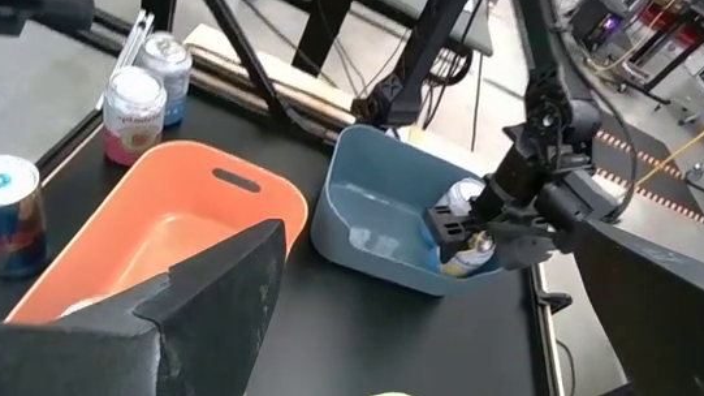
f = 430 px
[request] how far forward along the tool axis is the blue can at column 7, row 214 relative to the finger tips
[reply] 8.6in forward.
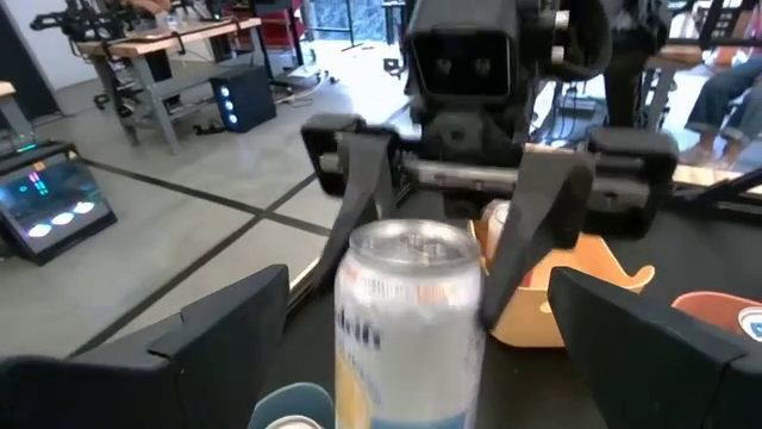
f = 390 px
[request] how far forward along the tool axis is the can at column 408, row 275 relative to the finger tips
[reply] 0.7in forward.
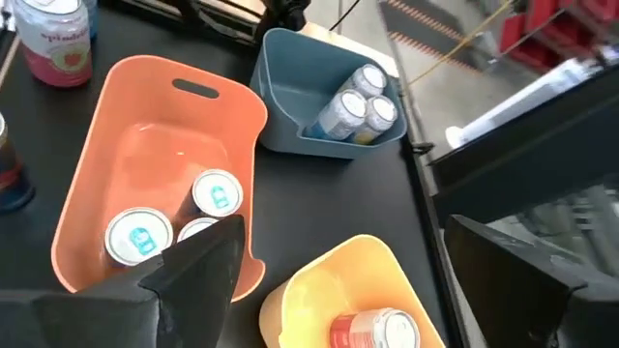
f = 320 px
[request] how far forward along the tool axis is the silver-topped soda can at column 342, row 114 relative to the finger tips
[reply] 16.4in forward.
